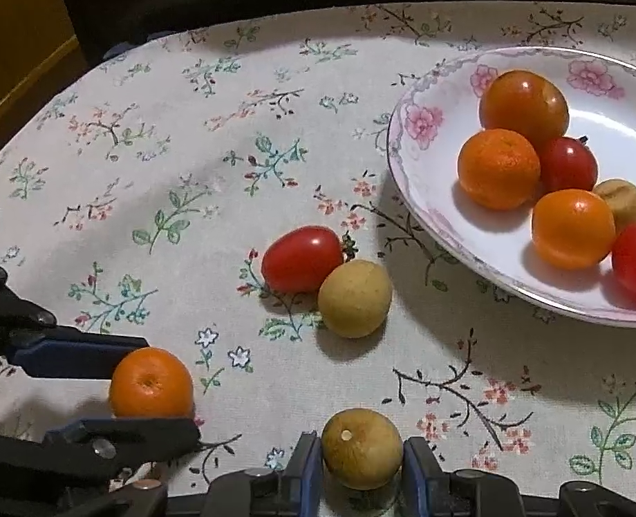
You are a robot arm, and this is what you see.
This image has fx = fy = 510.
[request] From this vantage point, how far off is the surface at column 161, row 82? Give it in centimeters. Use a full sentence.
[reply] The camera is separated from the surface at column 161, row 82 by 35.1 centimeters.
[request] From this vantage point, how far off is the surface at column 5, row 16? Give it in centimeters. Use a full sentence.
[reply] The camera is separated from the surface at column 5, row 16 by 66.2 centimeters.
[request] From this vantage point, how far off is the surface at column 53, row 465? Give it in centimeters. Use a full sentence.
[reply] The camera is separated from the surface at column 53, row 465 by 10.2 centimeters.
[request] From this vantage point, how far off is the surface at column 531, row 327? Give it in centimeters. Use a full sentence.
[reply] The camera is separated from the surface at column 531, row 327 by 19.1 centimeters.
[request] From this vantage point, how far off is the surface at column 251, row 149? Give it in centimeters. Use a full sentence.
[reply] The camera is separated from the surface at column 251, row 149 by 27.4 centimeters.
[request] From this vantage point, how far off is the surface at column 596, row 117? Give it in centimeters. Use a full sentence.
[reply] The camera is separated from the surface at column 596, row 117 by 24.9 centimeters.
